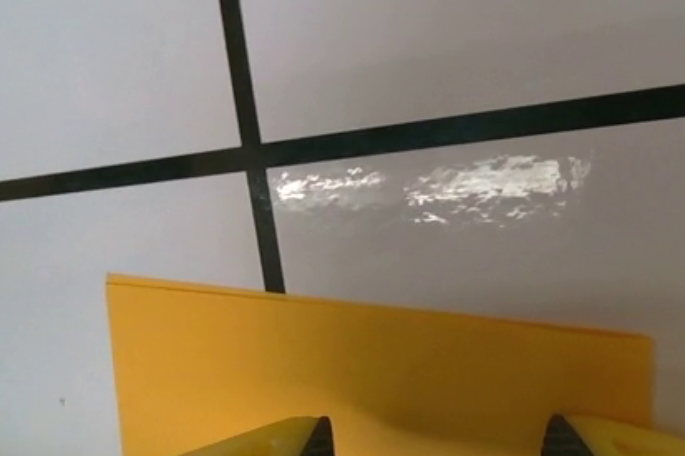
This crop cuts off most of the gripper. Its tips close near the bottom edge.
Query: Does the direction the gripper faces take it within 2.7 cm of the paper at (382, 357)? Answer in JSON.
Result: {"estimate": true}
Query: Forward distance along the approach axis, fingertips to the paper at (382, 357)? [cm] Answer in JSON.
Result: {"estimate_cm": 1.1}
